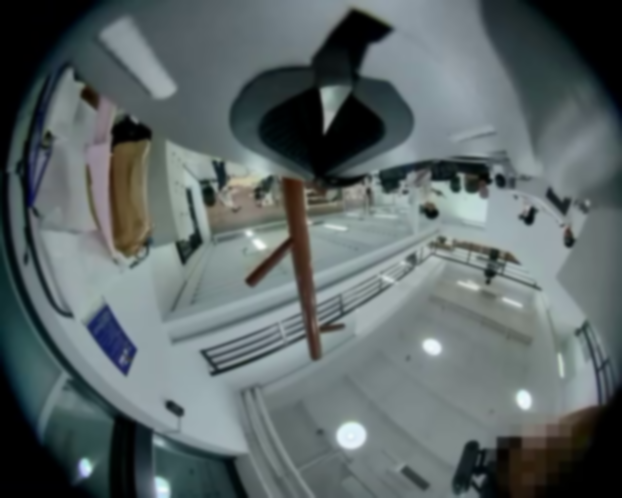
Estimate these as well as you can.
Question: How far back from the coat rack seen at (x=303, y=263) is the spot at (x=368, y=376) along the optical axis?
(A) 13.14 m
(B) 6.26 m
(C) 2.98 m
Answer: C

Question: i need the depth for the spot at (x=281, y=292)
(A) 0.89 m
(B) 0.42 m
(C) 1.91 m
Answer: C

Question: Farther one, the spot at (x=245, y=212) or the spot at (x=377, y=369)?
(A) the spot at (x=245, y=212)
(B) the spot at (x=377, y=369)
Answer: A

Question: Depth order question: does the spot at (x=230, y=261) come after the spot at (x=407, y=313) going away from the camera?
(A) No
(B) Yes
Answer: A

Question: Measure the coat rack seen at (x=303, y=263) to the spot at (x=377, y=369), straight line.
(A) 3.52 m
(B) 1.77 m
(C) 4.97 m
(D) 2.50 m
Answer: C

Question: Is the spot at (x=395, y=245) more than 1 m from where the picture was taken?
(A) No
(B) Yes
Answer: B

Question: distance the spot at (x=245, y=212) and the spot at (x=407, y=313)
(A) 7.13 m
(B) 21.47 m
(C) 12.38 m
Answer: A

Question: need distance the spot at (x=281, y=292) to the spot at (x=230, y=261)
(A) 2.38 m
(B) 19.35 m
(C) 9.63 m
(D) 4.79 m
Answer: A

